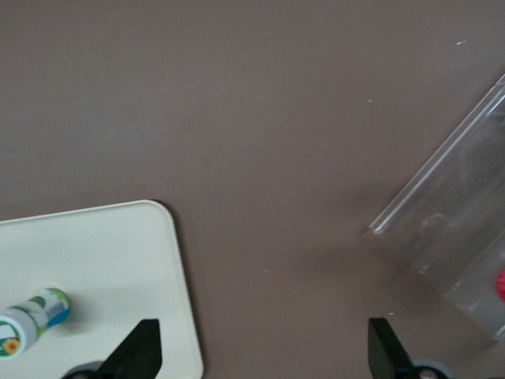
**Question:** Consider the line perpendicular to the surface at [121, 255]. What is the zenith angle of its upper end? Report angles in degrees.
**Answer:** 0

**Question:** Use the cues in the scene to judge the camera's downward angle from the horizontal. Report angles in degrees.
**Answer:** 80

